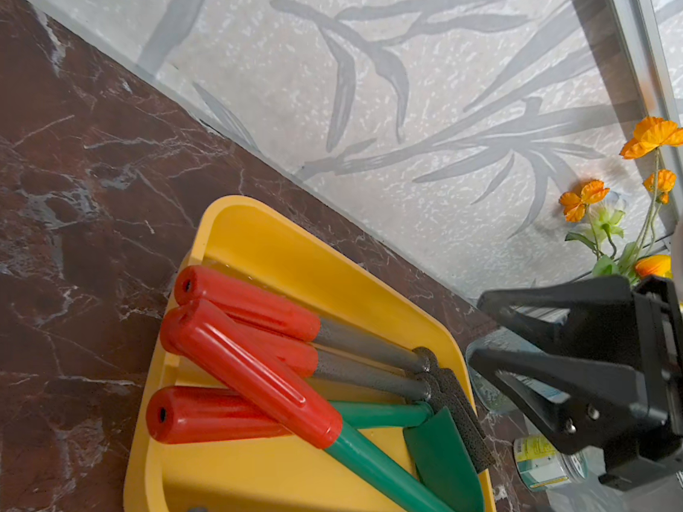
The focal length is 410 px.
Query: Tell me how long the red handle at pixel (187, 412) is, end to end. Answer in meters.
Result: 0.058m
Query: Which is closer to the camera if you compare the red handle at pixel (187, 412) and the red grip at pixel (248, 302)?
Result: The red handle
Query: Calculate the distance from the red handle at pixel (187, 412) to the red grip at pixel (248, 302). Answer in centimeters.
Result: 7.9cm
